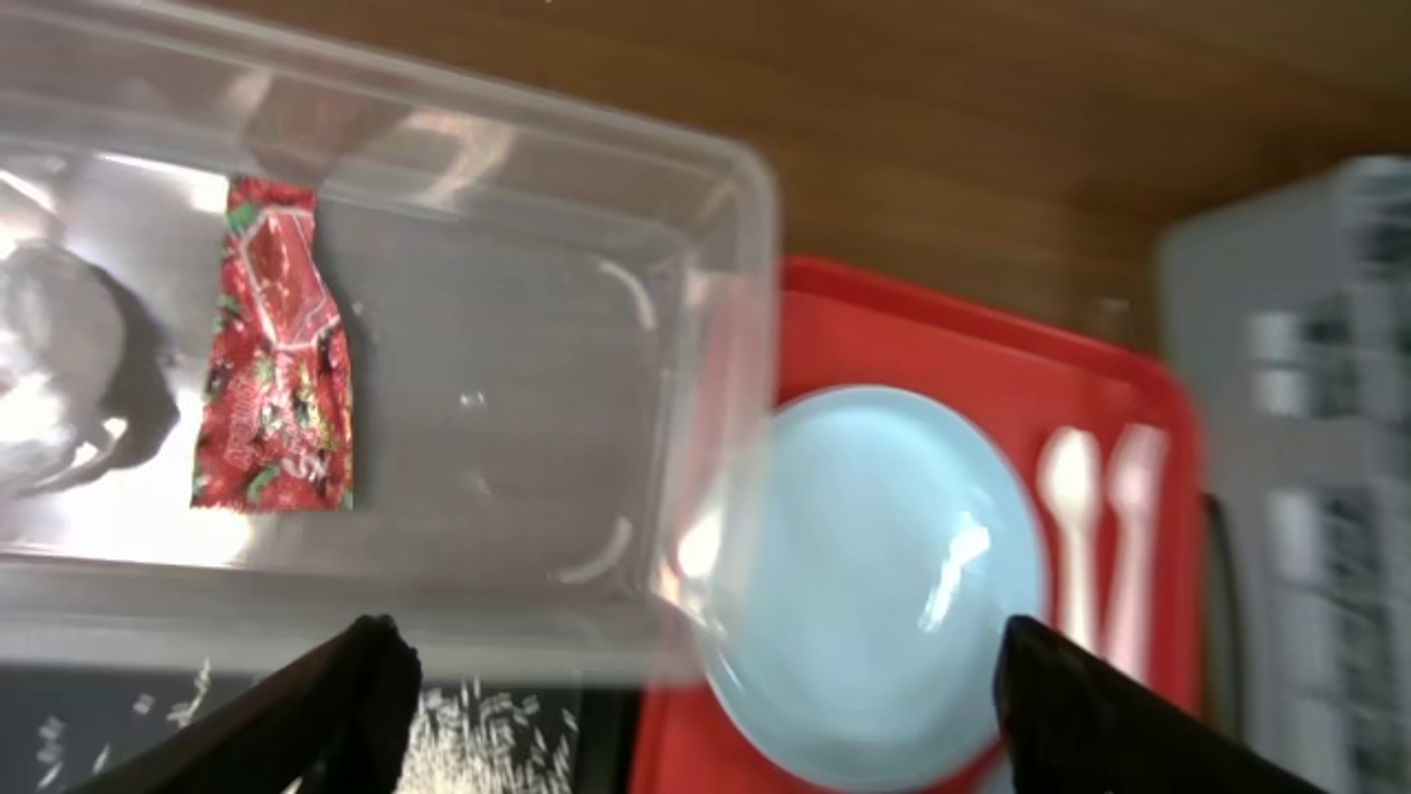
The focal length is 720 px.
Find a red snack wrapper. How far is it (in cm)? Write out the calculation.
Location: (278, 351)
Edge pixels: (272, 181), (272, 510)
Size in the image = 510 - 181 = 329 px
Actual size ≈ 13.4 cm
Distance = focal length × actual size / size in the image = 720 × 13.4 / 329 = 29.3 cm
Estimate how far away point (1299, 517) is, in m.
0.36
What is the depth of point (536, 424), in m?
0.32
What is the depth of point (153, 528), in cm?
26.9
